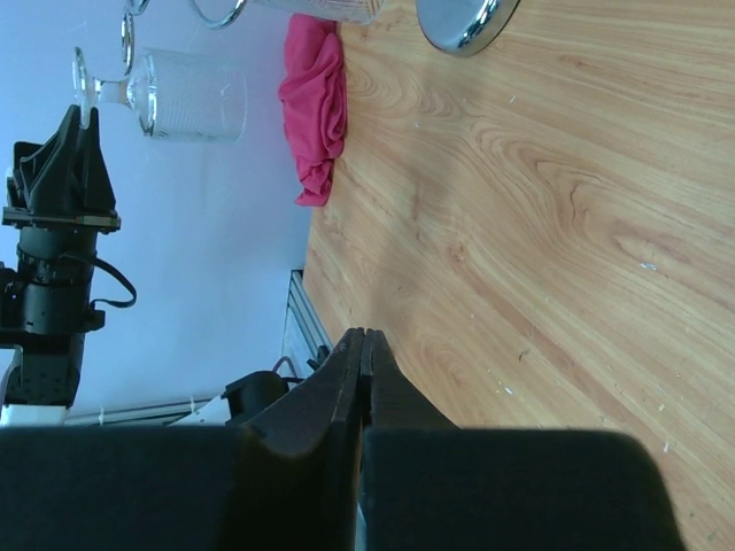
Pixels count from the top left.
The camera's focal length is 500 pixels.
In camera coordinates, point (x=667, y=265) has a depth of 25.3 cm.
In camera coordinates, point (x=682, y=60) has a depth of 24.1 cm.
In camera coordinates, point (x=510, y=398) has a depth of 37.2 cm.
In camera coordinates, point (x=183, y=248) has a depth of 83.2 cm.
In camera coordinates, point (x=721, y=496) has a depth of 23.1 cm.
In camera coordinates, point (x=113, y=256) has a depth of 79.6 cm.
